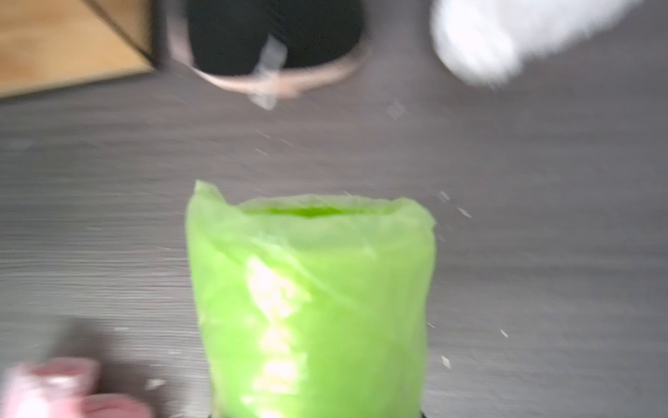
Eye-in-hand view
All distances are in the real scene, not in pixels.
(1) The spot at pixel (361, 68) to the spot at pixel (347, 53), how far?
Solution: Measured in 3D, the distance from the spot at pixel (361, 68) to the spot at pixel (347, 53) is 5cm.
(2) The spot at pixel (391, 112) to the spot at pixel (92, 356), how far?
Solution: Measured in 3D, the distance from the spot at pixel (391, 112) to the spot at pixel (92, 356) is 30cm.
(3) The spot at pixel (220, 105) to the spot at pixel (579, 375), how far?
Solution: Measured in 3D, the distance from the spot at pixel (220, 105) to the spot at pixel (579, 375) is 31cm.
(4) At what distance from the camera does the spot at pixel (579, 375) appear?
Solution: The spot at pixel (579, 375) appears at a camera distance of 18cm.
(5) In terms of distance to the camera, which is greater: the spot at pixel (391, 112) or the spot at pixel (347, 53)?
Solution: Between the spot at pixel (347, 53) and the spot at pixel (391, 112), the one that lies farther from the camera is the spot at pixel (391, 112).
